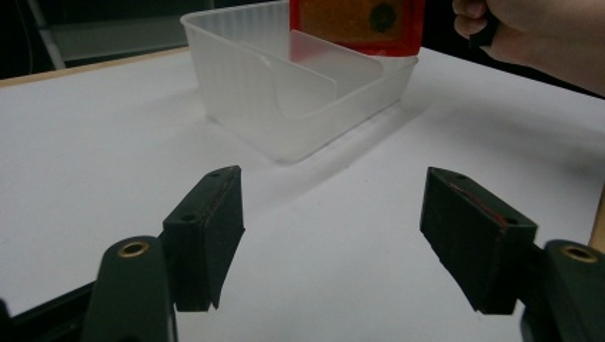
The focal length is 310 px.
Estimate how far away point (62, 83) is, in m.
0.344
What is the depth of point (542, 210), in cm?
25.6
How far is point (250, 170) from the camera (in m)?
0.260
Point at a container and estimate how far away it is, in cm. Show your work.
Position in the image: (293, 89)
Endpoints: (186, 39), (367, 118)
Size in the image = √((367 - 186)² + (118 - 39)²) = 197 px
Actual size ≈ 18.6 cm
Distance = focal length · actual size / size in the image = 310 · 18.6 / 197 = 29.3 cm
